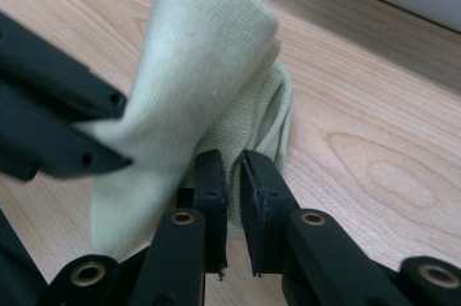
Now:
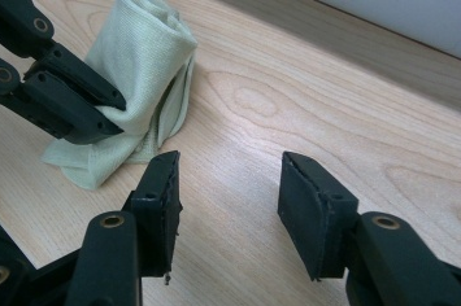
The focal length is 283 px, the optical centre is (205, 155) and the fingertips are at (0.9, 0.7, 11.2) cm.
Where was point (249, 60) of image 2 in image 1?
[389, 122]
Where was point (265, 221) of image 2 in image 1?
out of view
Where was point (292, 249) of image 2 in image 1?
out of view
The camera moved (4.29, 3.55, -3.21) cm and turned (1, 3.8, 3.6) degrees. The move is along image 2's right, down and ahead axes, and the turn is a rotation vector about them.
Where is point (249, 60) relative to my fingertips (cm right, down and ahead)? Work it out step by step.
In image 1: (389, 122)
Lens distortion: small
Corrected for the turn = (389, 122) rotated by (-1, -3.8, -3.6) degrees = (361, 118)
Shift in x = 361 - 249 = 112 px
Pixels from centre = 361 - 205 = 156 px
Depth = (focal length × move right - pixels from centre × move ahead) / shift = (283 × 4.29 - 156 × (-3.21)) / 112 = (1214.07 - (-500.76)) / 112 = 1714.83 / 112 = 15.3 cm
Right of the camera = (x - centre x) × depth / focal length = (249 - 205) × 15.3 / 283 = 2.4 cm
Down from the camera = (y - centre y) × depth / focal length = (60 - 155) × 15.3 / 283 = -5.1 cm
From the fingertips = (right, down, depth) - fingertips = (2.4, -5.1, 15.3) - (0.9, 0.7, 11.2) = (1.5, -5.8, 4.1) cm
Between the fingers? no
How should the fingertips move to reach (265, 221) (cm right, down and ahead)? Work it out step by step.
In image 1: out of view, so can't triangulate
Depth ≈ 12.4 cm
Right of the camera = (x - centre x) × depth / focal length = (265 - 205) × 12.4 / 283 = 2.6 cm
Down from the camera = (y - centre y) × depth / focal length = (221 - 155) × 12.4 / 283 = 2.9 cm
From the fingertips = (right, down, depth) - fingertips = (2.6, 2.9, 12.4) - (0.9, 0.7, 11.2) = (1.7, 2.2, 1.2) cm
Between the fingers? no
